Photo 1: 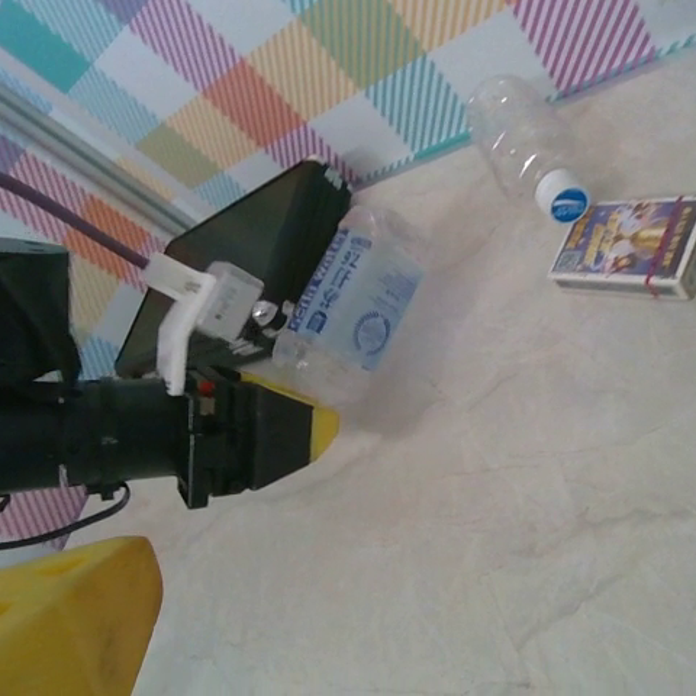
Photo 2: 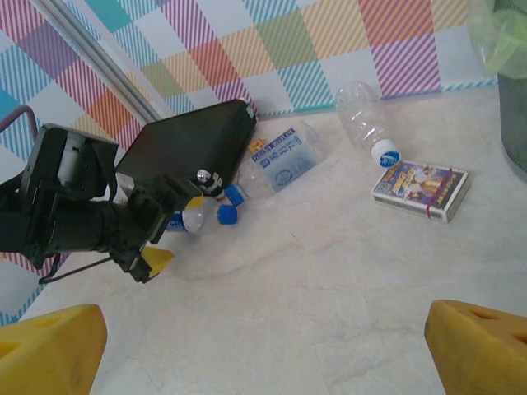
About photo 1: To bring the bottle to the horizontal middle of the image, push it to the left.
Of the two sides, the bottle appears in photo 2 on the right.
